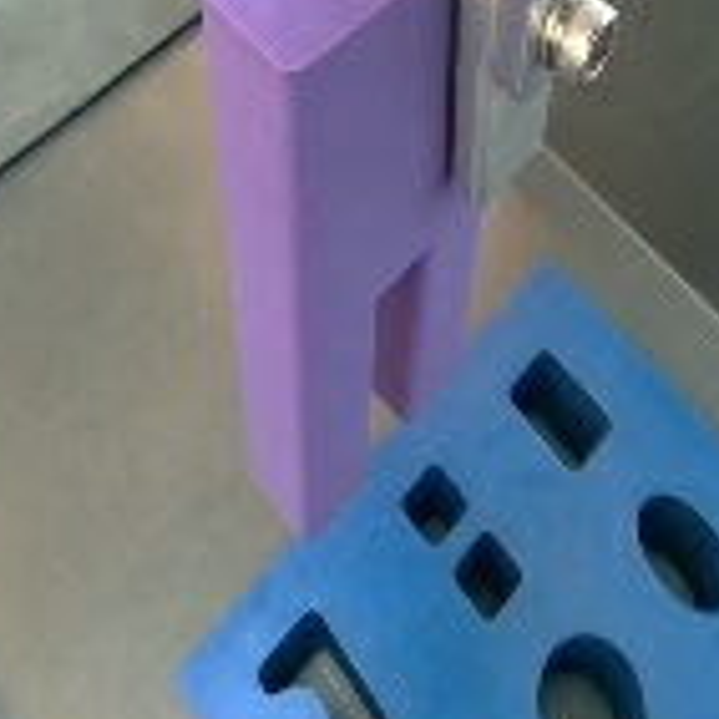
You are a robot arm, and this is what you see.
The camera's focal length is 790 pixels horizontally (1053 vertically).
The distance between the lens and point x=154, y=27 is 21.0 inches.
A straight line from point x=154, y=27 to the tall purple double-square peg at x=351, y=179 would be 17.9 inches long.
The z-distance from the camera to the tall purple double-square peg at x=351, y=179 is 5.0 inches.
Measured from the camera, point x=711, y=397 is 16.5 inches away.
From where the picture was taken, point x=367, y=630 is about 13.3 inches away.
